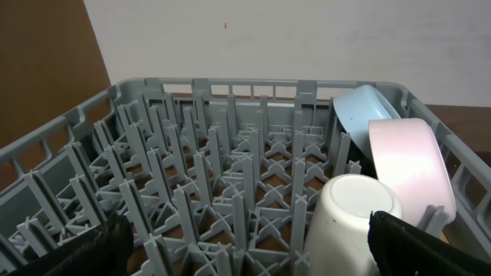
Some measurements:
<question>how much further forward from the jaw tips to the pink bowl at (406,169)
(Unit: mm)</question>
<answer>about 103 mm</answer>
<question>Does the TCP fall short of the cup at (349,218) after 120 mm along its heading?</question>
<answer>no</answer>
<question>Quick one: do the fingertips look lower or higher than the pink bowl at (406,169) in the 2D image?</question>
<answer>lower</answer>
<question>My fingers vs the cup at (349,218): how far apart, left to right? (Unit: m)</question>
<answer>right by 0.070 m</answer>
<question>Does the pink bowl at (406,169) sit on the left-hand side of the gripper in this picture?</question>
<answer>no</answer>
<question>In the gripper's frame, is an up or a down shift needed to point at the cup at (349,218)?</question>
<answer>down</answer>
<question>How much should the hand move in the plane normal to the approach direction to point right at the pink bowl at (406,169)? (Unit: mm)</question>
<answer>right by 133 mm, down by 41 mm</answer>
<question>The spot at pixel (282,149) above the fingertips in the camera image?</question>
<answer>yes</answer>
